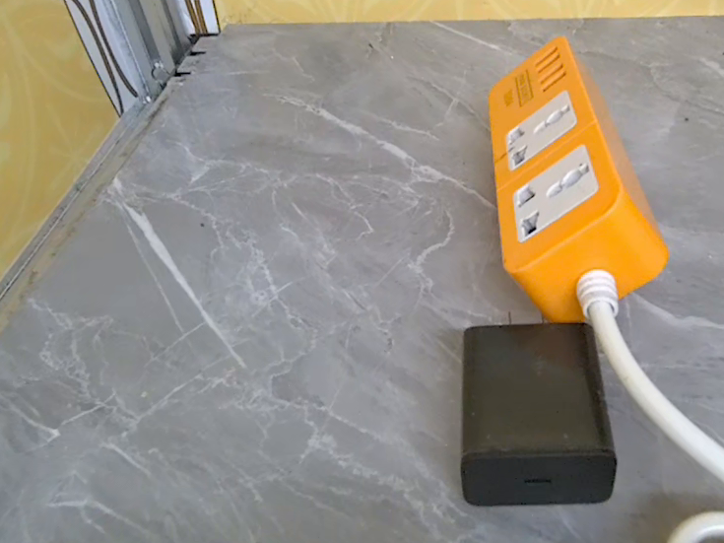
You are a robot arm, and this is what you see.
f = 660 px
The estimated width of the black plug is 0.046 m.
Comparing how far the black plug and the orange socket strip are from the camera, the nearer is the black plug.
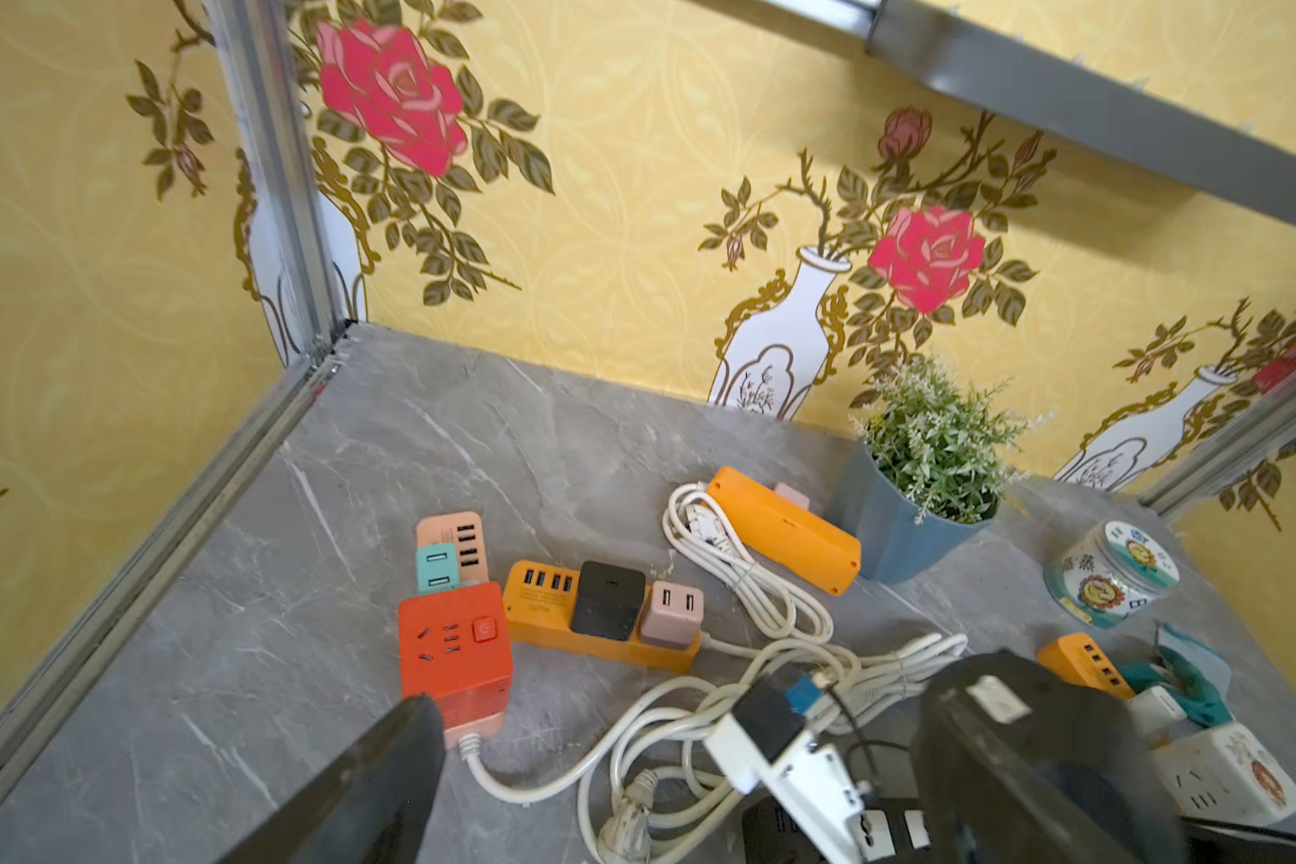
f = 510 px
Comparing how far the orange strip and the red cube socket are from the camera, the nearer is the red cube socket.
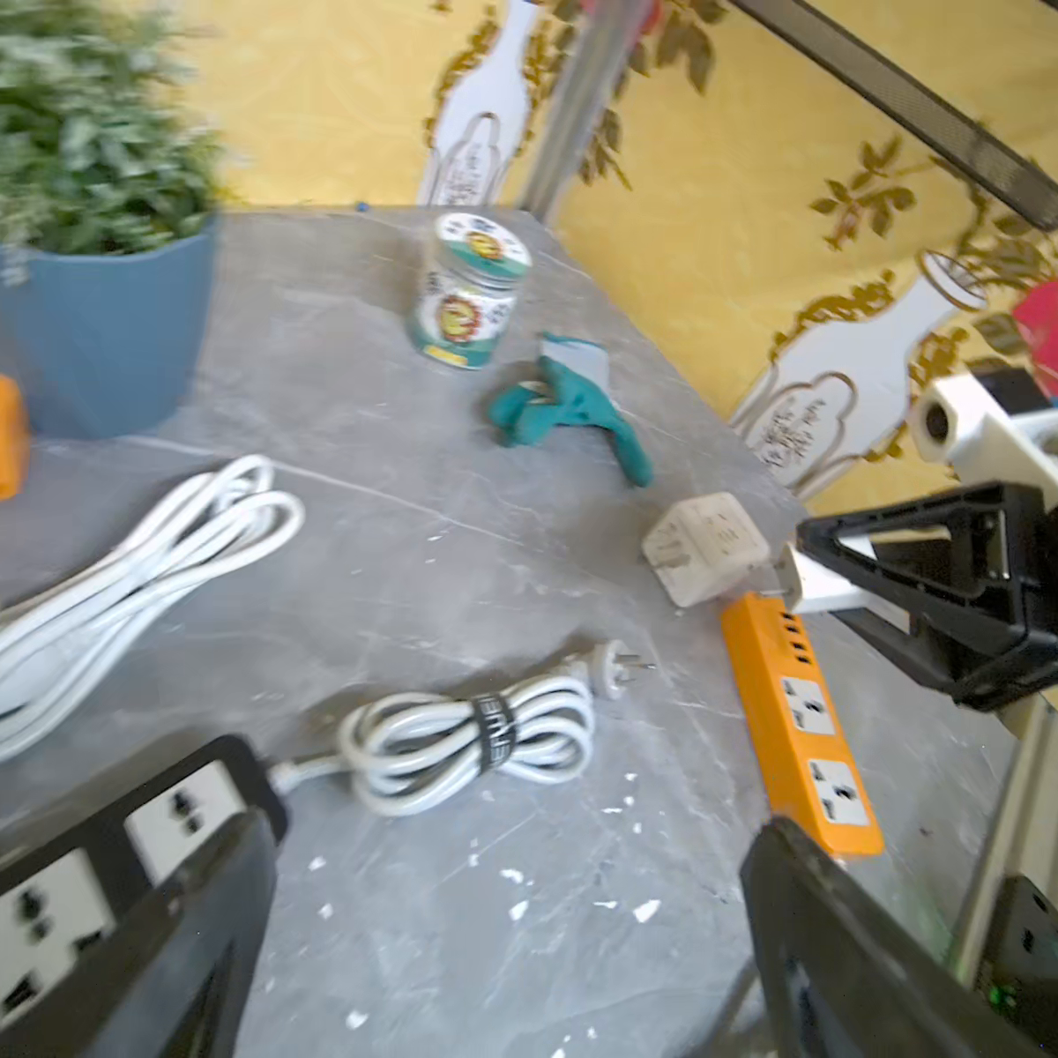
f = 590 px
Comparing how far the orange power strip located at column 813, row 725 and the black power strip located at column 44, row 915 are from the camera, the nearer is the black power strip.
